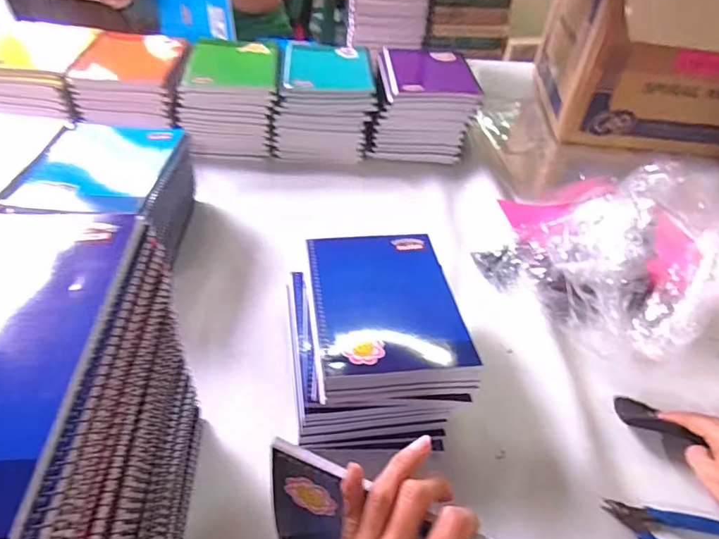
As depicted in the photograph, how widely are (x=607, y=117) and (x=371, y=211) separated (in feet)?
1.54

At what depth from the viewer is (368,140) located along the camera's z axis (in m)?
0.85

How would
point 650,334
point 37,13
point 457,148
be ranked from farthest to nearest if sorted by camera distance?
point 37,13, point 457,148, point 650,334

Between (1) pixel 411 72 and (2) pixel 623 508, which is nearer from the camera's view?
(2) pixel 623 508

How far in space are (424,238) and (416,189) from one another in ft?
0.83

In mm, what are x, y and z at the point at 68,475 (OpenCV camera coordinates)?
(-120, 85, 194)

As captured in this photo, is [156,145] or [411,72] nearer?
[156,145]

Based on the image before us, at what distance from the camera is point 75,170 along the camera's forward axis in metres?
0.62

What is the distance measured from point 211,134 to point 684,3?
730 millimetres

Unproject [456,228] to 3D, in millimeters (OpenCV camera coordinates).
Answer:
(141, -59, 733)

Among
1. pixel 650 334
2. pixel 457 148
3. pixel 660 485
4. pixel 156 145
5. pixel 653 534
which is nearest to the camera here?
pixel 653 534

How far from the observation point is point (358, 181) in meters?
0.84

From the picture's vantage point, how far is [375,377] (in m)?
0.43

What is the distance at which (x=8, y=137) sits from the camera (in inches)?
29.95

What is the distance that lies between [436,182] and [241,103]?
0.35m

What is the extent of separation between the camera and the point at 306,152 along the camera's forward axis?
0.85 metres

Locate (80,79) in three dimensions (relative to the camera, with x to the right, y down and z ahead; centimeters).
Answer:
(-45.8, -31.0, 81.6)

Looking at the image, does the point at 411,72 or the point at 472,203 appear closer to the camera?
the point at 472,203

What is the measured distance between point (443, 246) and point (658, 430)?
338 mm

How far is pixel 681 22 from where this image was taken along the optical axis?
722mm

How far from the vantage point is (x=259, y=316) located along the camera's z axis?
60.0 centimetres

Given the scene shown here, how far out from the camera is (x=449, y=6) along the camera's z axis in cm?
176.3

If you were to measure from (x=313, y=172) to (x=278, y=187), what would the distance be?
0.08 m
